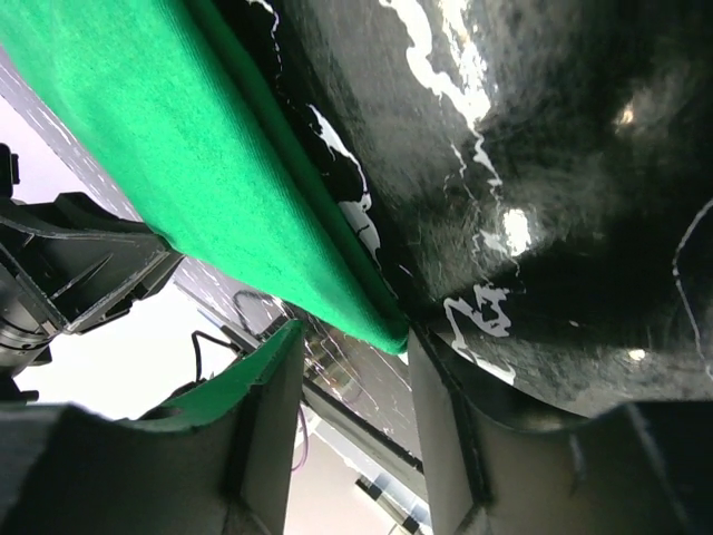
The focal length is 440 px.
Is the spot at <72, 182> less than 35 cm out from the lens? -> No
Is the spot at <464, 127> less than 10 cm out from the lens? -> Yes
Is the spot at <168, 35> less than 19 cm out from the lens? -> Yes
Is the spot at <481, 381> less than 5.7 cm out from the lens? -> No
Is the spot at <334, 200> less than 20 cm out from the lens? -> Yes
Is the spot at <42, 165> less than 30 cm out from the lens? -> No
